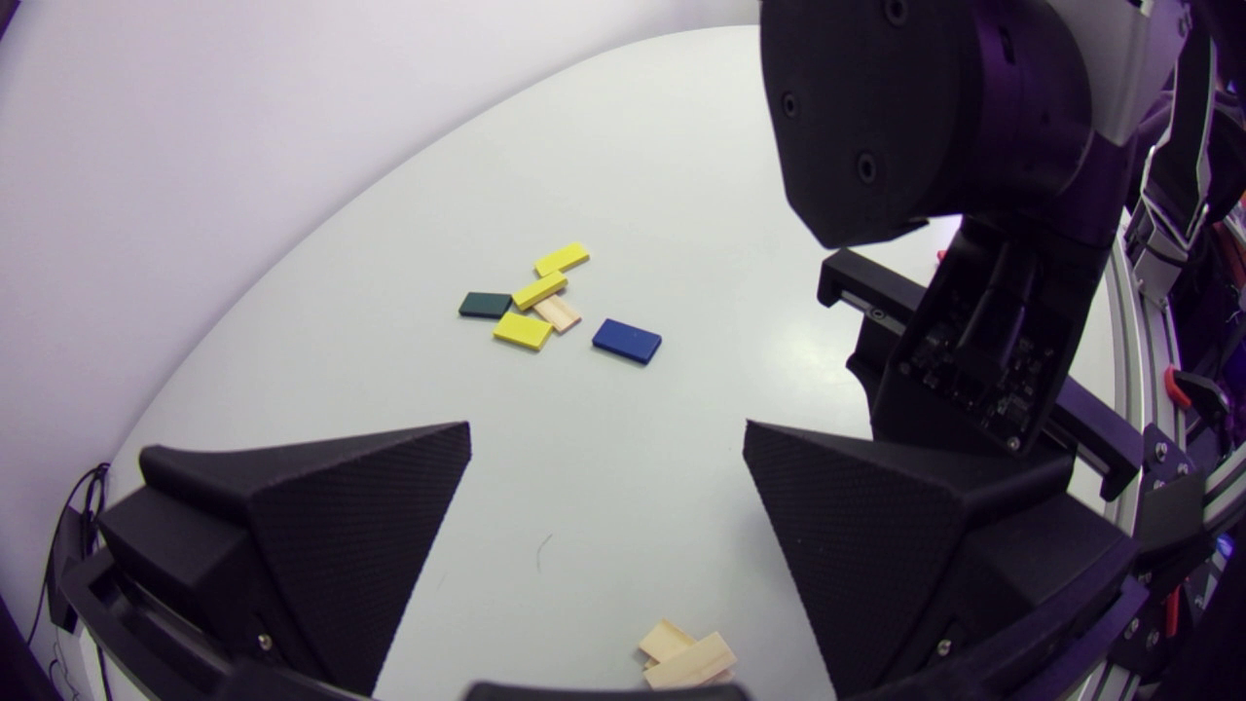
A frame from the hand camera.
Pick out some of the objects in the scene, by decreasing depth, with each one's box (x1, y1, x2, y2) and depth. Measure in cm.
yellow block: [534, 242, 589, 277]; 35.4 cm
dark green block: [458, 292, 511, 319]; 33.8 cm
yellow block: [512, 272, 568, 311]; 33.4 cm
light wooden block: [532, 294, 581, 334]; 32.1 cm
yellow block: [493, 313, 553, 350]; 30.9 cm
blue block: [592, 318, 662, 364]; 28.5 cm
light wooden block: [639, 618, 696, 663]; 16.4 cm
light wooden block: [643, 632, 737, 689]; 15.2 cm

